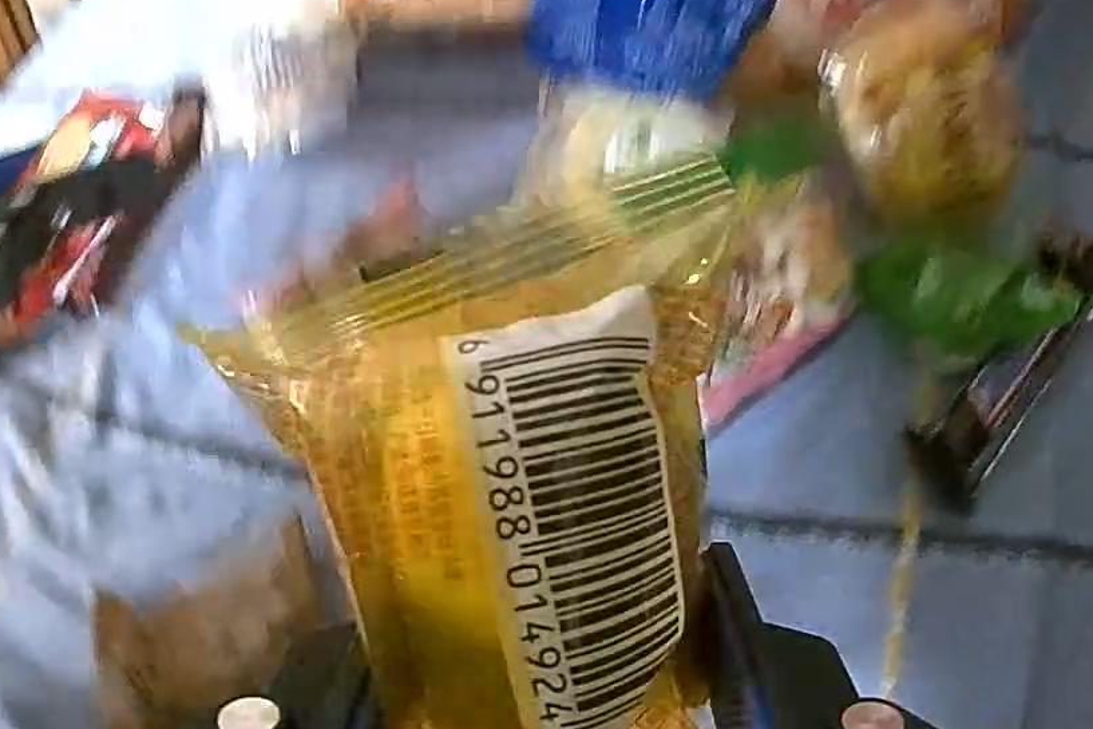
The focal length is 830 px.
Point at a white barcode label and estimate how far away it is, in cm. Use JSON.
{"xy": [557, 407], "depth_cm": 8.8}
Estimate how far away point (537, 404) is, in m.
0.088
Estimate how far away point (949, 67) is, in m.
0.218
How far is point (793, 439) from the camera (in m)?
0.234
